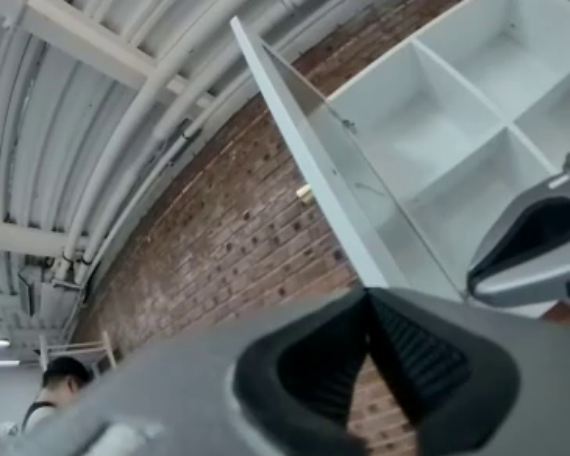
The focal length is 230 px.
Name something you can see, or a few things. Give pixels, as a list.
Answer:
- door [314,153]

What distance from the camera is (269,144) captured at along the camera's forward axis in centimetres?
103.7

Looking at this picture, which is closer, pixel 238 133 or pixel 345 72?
pixel 345 72

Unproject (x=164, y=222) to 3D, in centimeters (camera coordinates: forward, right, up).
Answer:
(151.5, -76.5, 1.4)

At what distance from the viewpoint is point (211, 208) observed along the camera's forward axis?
1.236 meters

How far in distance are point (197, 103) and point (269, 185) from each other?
0.608 m

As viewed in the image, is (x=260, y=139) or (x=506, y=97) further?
(x=260, y=139)

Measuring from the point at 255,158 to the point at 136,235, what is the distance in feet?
4.133

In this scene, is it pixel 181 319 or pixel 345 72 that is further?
pixel 181 319

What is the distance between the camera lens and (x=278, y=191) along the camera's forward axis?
0.984 metres

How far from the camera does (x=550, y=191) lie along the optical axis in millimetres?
104

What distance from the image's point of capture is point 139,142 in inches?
47.67

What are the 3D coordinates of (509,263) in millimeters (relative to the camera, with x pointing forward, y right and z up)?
(108, 137, -31)

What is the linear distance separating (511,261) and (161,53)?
1566mm

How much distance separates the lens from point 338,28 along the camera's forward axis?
86.1 cm

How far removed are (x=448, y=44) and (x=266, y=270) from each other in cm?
103.0

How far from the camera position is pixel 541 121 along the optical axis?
365 millimetres

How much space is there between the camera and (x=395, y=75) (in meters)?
0.468
